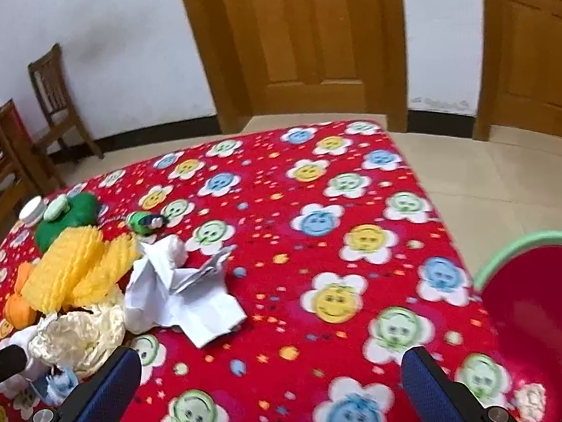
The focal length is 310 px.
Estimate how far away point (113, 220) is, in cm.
29.7
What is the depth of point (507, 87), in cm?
110.1
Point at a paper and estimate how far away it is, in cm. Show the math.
Pixel: (167, 293)
Opposite edges: (129, 280), (237, 301)
Span in the image = sqrt((237 - 129)^2 + (301 - 280)^2) = 110 px
Actual span ≈ 6.7 cm
Distance = focal length * actual span / span in the image = 310 * 6.7 / 110 = 18.9 cm
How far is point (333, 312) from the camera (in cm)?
18.0
